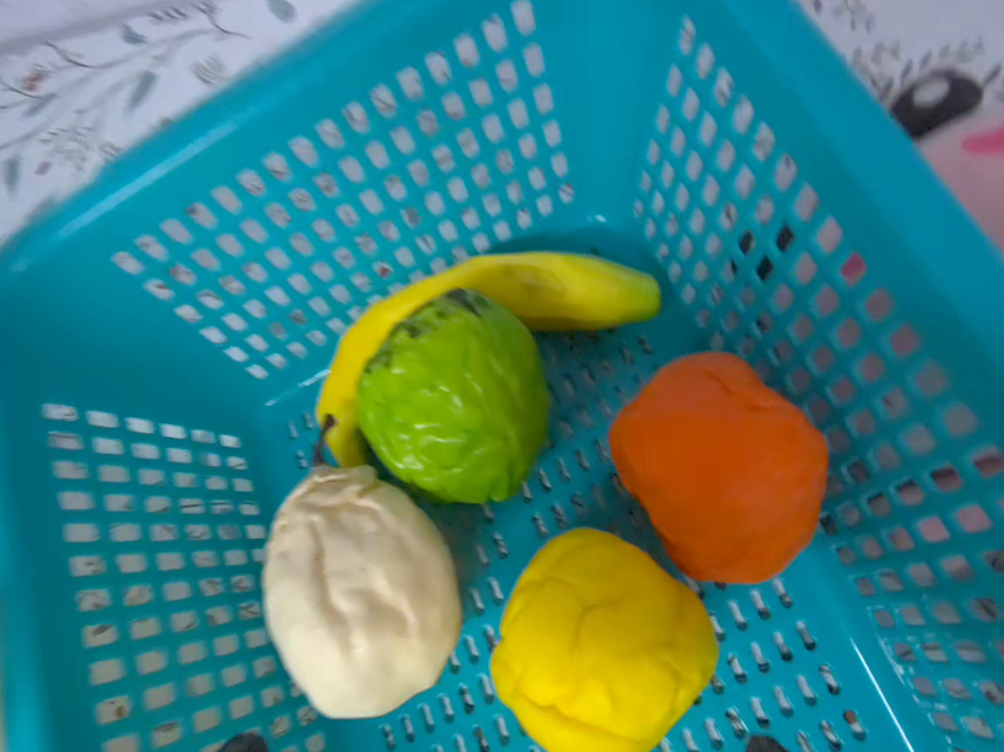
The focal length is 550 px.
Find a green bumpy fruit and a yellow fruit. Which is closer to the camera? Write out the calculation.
Green bumpy fruit: pixel (452, 392), depth ≈ 17.9 cm
Yellow fruit: pixel (606, 656), depth ≈ 15.6 cm
Compare the depths: 15.6 < 17.9
Answer: yellow fruit
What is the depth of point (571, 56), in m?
0.199
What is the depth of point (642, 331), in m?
0.236
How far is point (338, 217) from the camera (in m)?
0.213
